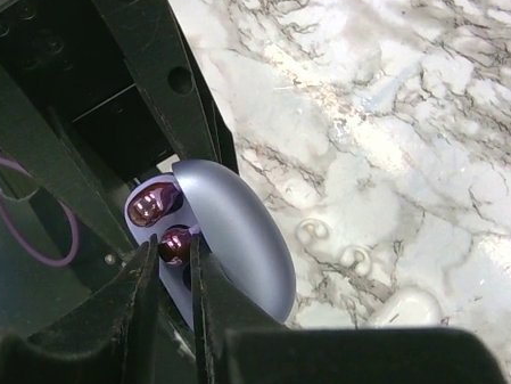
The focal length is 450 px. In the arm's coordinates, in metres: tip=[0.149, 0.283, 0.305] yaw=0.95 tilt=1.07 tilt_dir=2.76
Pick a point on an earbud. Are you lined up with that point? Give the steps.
Earbud: at (162, 198)
Spot straight below the gripper: (176, 249)
Offset right in the picture ≈ -0.002 m
Offset up in the picture ≈ 0.016 m
Picture right, in the arm's axes = (cos(yaw), sin(yaw)) = (cos(0.95), sin(0.95)) = (0.582, 0.813)
Picture up, in the arm's axes = (-sin(yaw), cos(yaw)) = (-0.813, 0.582)
Move = offset right * picture right + offset up * picture up = -0.002 * (0.582, 0.813) + 0.016 * (-0.813, 0.582) = (-0.014, 0.008) m
Goal = tip + move = (0.149, 0.283) + (-0.014, 0.008) = (0.135, 0.291) m
Length of the move = sqrt((-0.014)^2 + 0.008^2) = 0.016 m
Lined up (within 0.02 m)? 0.016 < 0.02, so yes
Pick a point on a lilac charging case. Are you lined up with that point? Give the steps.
Lilac charging case: at (242, 236)
Spot straight below the gripper: (176, 249)
Offset right in the picture ≈ 0.027 m
Offset up in the picture ≈ 0.003 m
Picture right, in the arm's axes = (cos(yaw), sin(yaw)) = (cos(0.95), sin(0.95)) = (0.582, 0.813)
Picture up, in the arm's axes = (-sin(yaw), cos(yaw)) = (-0.813, 0.582)
Move = offset right * picture right + offset up * picture up = 0.027 * (0.582, 0.813) + 0.003 * (-0.813, 0.582) = (0.013, 0.024) m
Goal = tip + move = (0.149, 0.283) + (0.013, 0.024) = (0.162, 0.307) m
Length of the move = sqrt(0.013^2 + 0.024^2) = 0.027 m
Lined up (within 0.02 m)? 0.027 >= 0.02, so no
